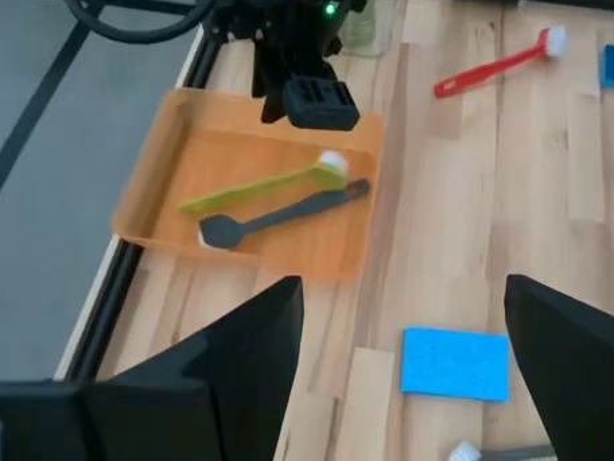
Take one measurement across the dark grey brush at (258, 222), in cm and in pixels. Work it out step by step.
True size ≈ 16.9 cm
Edge pixels: (201, 236), (350, 200)
Size in pixels = sqrt((350 - 201)^2 + (236 - 200)^2) = 153 px
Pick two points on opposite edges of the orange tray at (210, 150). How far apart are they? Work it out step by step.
True size ≈ 26.4 cm
Edge pixels: (136, 166), (374, 201)
Size in pixels = sqrt((374 - 136)^2 + (201 - 166)^2) = 241 px
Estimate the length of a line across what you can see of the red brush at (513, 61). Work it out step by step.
True size ≈ 19.0 cm
Edge pixels: (441, 97), (566, 35)
Size in pixels = sqrt((566 - 441)^2 + (97 - 35)^2) = 140 px
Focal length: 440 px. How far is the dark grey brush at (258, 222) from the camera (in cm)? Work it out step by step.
Distance from the camera = focal length * true size / size in pixels = 440 * 16.9 / 153 = 48.6 cm
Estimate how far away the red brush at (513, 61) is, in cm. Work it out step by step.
Distance from the camera = focal length * true size / size in pixels = 440 * 19.0 / 140 = 59.7 cm
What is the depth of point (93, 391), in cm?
3.7
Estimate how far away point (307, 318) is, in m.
0.460
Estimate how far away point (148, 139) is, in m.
0.473
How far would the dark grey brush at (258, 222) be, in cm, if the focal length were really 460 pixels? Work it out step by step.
Distance from the camera = focal length * true size / size in pixels = 460 * 16.9 / 153 = 50.8 cm
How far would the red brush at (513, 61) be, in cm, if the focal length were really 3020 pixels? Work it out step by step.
Distance from the camera = focal length * true size / size in pixels = 3020 * 19.0 / 140 = 409.9 cm
